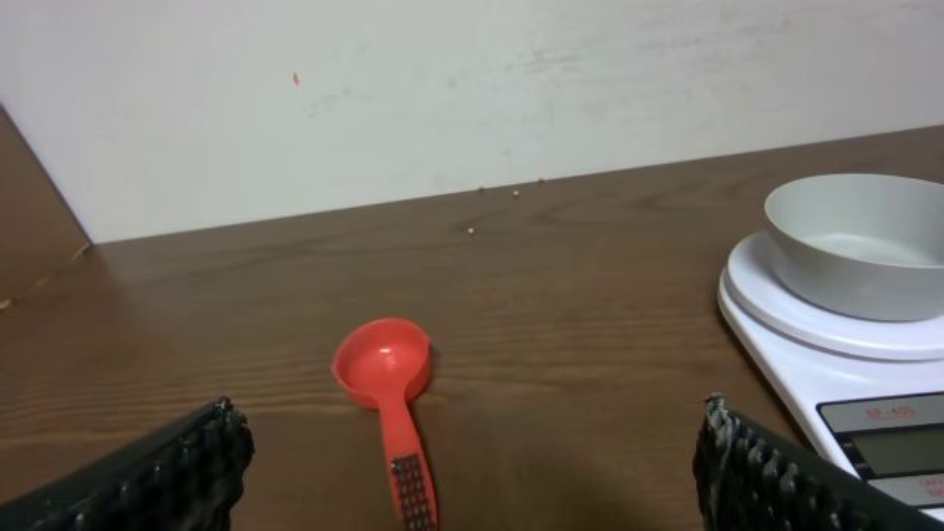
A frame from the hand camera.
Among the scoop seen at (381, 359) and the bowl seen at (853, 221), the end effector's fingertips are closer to the scoop.
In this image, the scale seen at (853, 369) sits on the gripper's right.
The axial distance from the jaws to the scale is fourteen centimetres.
